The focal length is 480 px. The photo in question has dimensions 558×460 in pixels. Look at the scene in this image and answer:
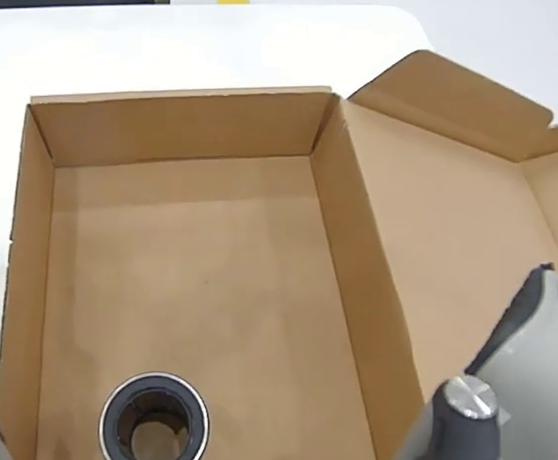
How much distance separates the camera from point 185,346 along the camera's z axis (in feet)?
0.974

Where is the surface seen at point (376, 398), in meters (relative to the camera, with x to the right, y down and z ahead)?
(0.057, 0.100, 0.282)

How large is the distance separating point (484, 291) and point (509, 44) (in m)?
1.396

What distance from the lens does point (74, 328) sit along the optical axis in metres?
0.291

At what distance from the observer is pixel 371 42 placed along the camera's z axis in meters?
0.470

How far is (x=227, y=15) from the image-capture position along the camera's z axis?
0.460 metres

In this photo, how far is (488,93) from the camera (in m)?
0.356

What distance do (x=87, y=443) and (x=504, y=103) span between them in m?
0.370

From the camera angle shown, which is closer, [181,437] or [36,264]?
[181,437]

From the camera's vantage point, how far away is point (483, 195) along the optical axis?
367 millimetres

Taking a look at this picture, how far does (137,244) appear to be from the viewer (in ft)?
1.071

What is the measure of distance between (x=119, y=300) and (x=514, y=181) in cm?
33.0

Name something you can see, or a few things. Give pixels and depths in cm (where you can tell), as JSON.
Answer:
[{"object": "black ring", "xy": [153, 429]}, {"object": "open cardboard box", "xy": [206, 230], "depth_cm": 34.0}]

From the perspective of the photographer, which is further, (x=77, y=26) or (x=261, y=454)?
(x=77, y=26)

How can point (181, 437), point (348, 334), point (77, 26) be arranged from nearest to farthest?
1. point (181, 437)
2. point (348, 334)
3. point (77, 26)

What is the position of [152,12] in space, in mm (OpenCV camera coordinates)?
(-121, -208, 450)

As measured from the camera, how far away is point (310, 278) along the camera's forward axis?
333 mm

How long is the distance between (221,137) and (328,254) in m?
0.117
